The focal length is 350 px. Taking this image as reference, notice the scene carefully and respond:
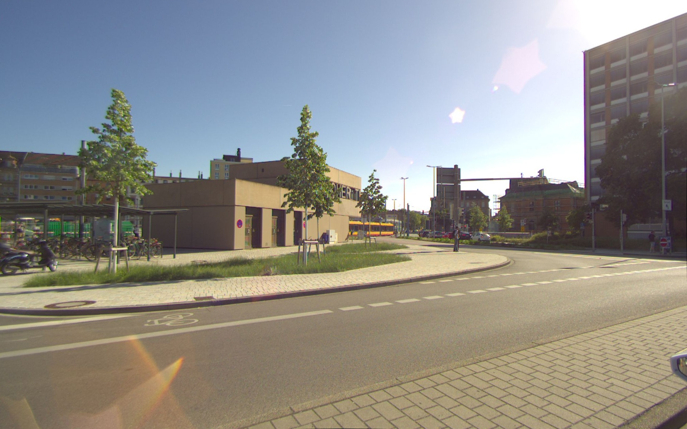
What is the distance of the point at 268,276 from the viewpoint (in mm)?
10205

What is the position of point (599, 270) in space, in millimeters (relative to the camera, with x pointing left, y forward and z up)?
(-8601, 11943, -1740)

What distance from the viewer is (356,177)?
139 feet

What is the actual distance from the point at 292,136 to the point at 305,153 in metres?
0.98

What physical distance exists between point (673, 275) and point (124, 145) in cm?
1727

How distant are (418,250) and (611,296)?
15.5 m

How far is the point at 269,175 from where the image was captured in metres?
33.1

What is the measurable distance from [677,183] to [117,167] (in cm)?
5098

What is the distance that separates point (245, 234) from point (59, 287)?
15.9 m

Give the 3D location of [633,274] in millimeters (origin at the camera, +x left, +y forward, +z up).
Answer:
(-8753, 10718, -1679)

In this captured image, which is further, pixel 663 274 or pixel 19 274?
pixel 19 274

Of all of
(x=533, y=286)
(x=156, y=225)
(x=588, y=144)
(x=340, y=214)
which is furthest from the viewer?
(x=588, y=144)

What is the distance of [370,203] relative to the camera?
2778cm

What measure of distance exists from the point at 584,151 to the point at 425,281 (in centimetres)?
8083

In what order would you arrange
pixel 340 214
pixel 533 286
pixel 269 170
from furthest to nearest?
pixel 340 214, pixel 269 170, pixel 533 286

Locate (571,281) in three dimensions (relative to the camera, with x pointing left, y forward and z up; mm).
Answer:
(-5969, 9305, -1649)

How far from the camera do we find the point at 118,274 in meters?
10.5

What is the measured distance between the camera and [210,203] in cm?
2397

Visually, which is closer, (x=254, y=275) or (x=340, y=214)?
(x=254, y=275)

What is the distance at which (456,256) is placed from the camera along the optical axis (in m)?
17.6

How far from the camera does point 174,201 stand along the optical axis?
25.4 metres

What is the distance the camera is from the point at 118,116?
11624 millimetres

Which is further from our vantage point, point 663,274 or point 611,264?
point 611,264
